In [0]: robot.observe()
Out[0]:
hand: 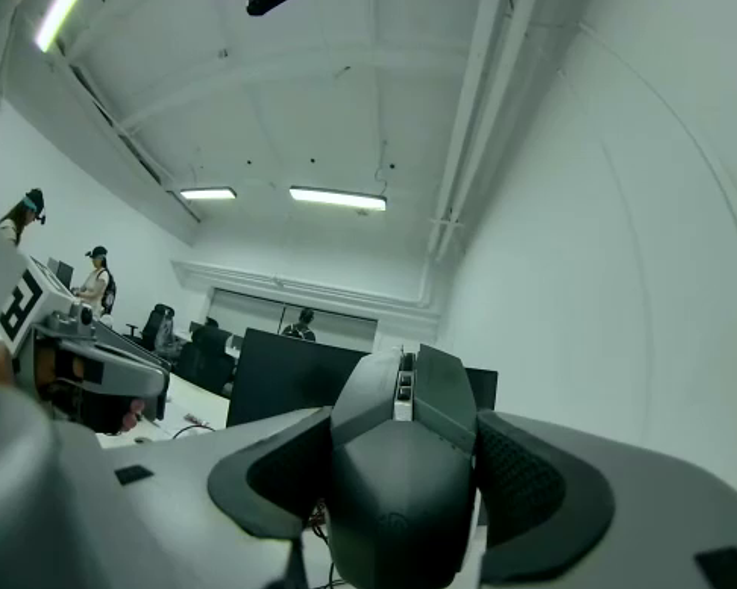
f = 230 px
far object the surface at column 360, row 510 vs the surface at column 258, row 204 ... The surface at column 258, row 204
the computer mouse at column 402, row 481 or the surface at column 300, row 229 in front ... The computer mouse at column 402, row 481
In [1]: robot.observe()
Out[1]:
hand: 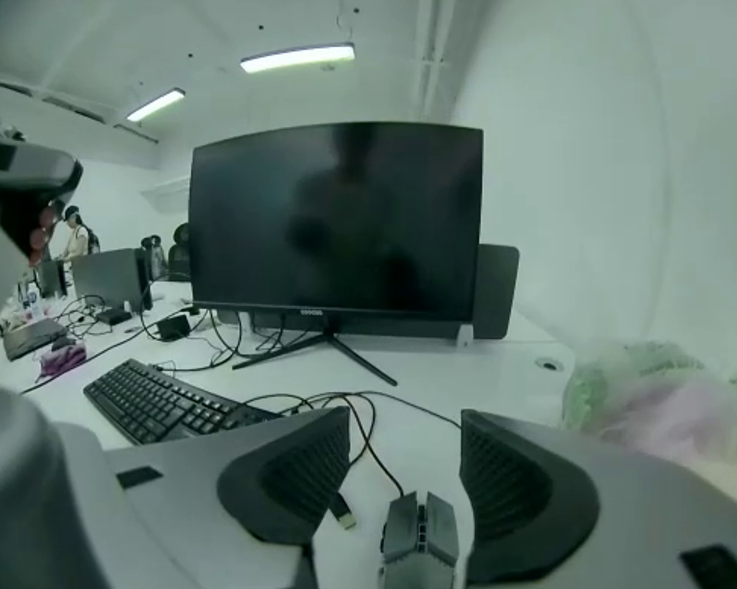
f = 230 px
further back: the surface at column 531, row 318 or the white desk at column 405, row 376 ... The surface at column 531, row 318
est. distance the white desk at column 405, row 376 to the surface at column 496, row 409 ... 0.6 feet
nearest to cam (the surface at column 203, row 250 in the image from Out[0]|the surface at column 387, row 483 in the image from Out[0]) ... The surface at column 387, row 483 in the image from Out[0]
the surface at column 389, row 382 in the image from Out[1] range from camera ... 1.3 feet
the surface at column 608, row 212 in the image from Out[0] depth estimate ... 1.6 feet
